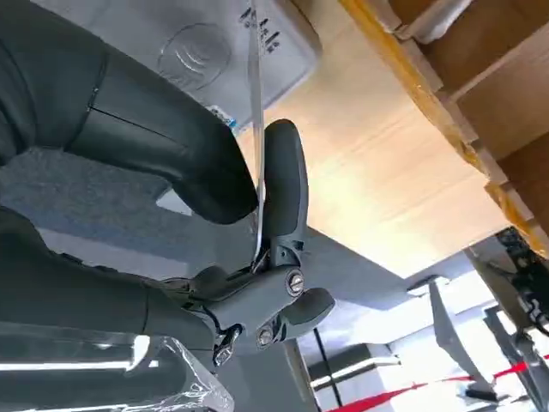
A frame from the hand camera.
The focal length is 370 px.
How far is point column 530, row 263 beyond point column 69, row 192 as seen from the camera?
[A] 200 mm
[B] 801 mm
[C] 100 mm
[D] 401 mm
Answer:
D
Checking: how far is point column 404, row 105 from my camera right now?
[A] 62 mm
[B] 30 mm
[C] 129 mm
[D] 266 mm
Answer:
D
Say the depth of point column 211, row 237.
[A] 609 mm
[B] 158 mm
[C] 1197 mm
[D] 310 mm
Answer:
C
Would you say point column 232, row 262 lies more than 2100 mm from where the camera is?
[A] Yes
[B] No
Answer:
B
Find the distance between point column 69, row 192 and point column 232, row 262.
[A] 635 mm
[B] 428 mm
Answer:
A
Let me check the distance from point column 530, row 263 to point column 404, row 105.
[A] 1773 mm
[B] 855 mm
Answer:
A
